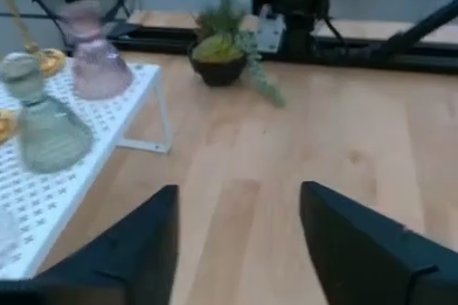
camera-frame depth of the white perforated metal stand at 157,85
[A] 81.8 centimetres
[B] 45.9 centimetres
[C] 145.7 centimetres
B
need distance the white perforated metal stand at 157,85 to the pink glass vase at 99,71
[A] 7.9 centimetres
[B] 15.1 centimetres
A
